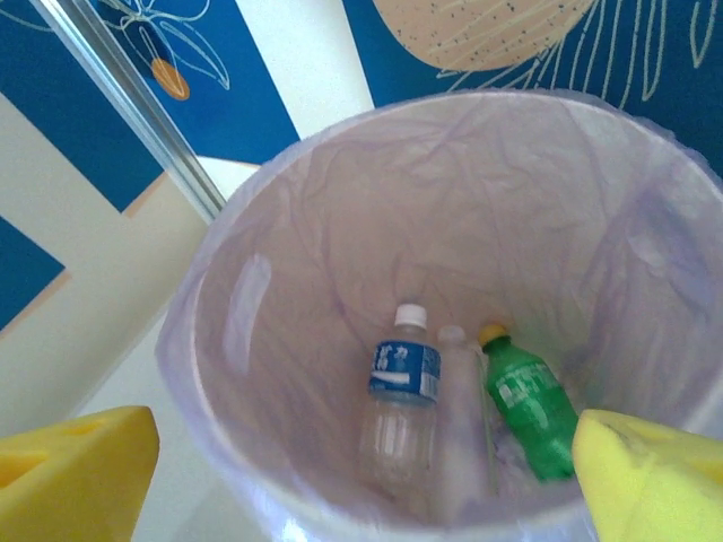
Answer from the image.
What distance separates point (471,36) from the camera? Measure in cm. ~33.5 cm
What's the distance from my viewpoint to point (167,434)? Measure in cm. ~55.2 cm
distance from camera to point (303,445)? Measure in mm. ~304 mm
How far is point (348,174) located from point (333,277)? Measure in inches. ~3.4 in
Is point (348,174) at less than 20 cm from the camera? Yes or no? no
